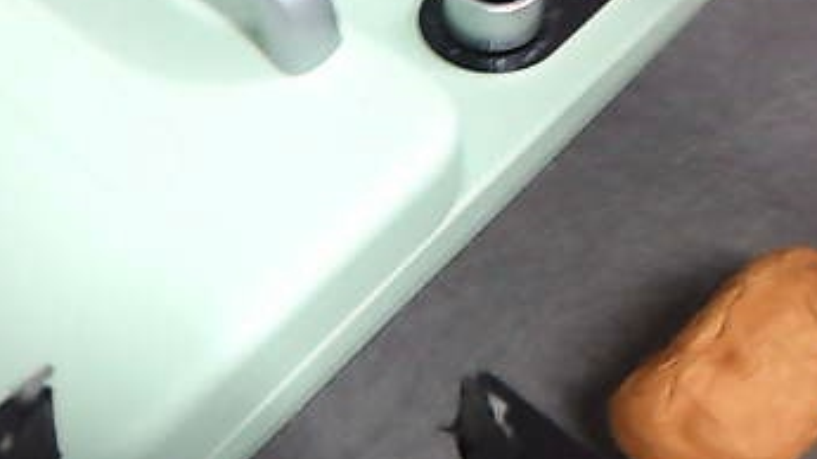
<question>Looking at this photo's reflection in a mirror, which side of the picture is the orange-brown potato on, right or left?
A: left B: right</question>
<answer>A: left</answer>
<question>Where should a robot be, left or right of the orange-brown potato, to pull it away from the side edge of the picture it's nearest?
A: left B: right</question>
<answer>A: left</answer>
